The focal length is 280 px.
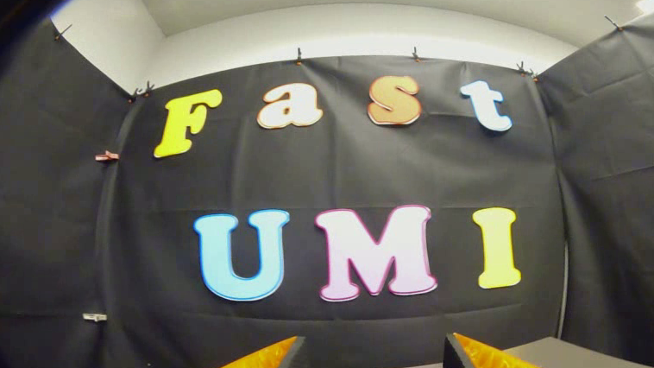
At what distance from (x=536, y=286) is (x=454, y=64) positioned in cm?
106.4

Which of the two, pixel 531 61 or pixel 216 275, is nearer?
pixel 216 275

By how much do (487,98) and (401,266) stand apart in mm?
808

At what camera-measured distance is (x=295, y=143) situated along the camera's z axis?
0.961 metres

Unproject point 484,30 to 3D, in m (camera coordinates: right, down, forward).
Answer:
(0.777, -1.020, 1.154)

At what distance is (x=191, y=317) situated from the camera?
0.745 meters

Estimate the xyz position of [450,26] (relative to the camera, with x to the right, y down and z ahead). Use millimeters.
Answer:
(587, -1008, 1186)

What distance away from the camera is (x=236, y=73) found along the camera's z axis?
115.4 cm

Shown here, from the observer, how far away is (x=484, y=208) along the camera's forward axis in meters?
0.791

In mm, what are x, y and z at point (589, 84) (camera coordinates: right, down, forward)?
(904, -492, 630)

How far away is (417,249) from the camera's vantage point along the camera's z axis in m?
0.772

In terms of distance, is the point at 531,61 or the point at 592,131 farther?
the point at 531,61

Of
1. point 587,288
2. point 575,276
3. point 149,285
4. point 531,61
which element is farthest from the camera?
point 531,61

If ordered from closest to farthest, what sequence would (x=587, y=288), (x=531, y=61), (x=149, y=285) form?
(x=587, y=288) < (x=149, y=285) < (x=531, y=61)

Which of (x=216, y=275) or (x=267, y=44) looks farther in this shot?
(x=267, y=44)

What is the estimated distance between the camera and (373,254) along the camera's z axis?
781 millimetres

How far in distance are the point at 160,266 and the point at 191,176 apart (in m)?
0.373

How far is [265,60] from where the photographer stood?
1197 mm

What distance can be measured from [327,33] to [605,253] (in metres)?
1.576

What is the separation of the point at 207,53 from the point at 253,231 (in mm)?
1207

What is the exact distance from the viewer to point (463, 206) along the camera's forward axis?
80.6cm

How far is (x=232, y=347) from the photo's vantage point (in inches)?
27.50

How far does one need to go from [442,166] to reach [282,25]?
48.36 inches
